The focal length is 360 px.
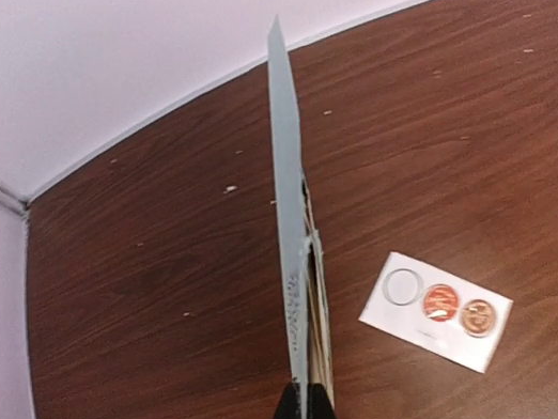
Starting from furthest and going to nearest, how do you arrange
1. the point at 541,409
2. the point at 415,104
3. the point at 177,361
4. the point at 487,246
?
the point at 415,104
the point at 177,361
the point at 487,246
the point at 541,409

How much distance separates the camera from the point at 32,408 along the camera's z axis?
351 mm

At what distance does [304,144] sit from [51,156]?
1.385ft

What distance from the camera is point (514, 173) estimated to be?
297 millimetres

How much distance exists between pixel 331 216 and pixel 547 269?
21.0cm

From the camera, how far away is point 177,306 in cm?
35.1

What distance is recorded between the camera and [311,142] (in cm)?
38.6

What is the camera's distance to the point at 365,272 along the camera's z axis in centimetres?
30.7

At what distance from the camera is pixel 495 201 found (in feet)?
0.963

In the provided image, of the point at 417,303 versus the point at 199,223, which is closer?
the point at 417,303

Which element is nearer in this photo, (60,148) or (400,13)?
(400,13)

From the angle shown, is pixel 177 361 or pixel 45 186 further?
pixel 45 186

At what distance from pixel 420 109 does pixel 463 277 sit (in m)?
0.189

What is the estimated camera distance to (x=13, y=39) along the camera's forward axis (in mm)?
343

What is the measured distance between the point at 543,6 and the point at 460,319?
48.0 cm

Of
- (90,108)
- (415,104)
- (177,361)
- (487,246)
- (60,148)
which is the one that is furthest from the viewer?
(60,148)

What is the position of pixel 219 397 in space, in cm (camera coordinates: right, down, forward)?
(-5.6, 17.1, 29.6)

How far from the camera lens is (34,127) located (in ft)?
1.502

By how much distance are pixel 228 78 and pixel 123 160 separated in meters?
0.188

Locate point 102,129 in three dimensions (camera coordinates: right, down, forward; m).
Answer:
(-0.278, -0.124, 0.509)

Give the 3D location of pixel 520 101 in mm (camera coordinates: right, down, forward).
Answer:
(268, -123, 328)

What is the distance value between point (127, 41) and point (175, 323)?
35.5 cm

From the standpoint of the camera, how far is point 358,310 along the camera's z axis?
0.966 feet
